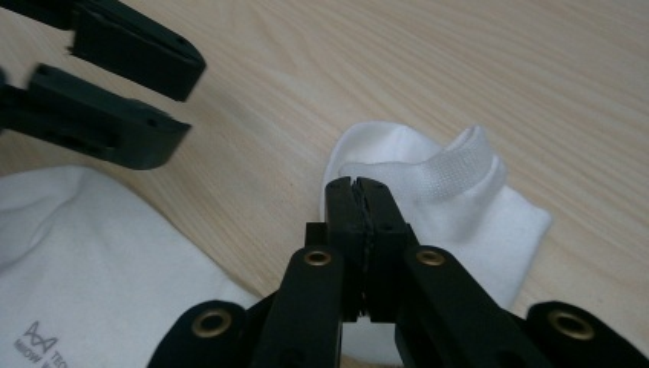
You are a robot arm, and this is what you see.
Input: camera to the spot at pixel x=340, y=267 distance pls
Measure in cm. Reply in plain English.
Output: The camera is 6.6cm from the spot at pixel x=340, y=267.
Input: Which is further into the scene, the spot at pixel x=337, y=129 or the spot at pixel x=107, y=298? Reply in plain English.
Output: The farther one is the spot at pixel x=337, y=129.
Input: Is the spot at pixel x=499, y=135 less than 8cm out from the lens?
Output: no
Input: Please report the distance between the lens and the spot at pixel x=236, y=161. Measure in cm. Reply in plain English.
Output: 16.9cm or so.
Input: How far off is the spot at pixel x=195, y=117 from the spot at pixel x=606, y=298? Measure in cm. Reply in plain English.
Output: The distance is about 21.4cm.
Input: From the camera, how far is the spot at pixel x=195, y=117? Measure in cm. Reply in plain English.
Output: 18.1cm, roughly.
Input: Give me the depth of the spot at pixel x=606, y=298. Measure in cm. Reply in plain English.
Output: Roughly 14.3cm.
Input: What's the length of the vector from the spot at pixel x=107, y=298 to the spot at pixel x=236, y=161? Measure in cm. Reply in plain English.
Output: Approximately 8.1cm.
